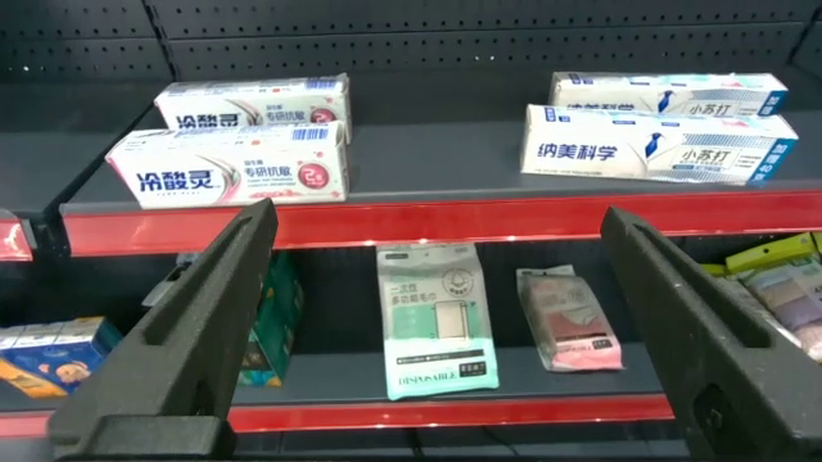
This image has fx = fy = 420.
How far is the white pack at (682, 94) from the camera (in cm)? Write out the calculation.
Physical size: about 22.7 cm
Edges: (551, 93), (786, 95)
Size in the image = sqrt((786 - 551)^2 + (95 - 93)^2) = 235 px
Depth = focal length * physical size / size in the image = 420 * 22.7 / 235 = 40.6 cm
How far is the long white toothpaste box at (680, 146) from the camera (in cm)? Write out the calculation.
Physical size: about 22.2 cm
Edges: (525, 140), (789, 151)
Size in the image = sqrt((789 - 525)^2 + (151 - 140)^2) = 264 px
Depth = focal length * physical size / size in the image = 420 * 22.2 / 264 = 35.3 cm
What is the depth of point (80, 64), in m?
0.579
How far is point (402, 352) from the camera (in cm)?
64.9
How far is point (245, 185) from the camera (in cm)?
37.3
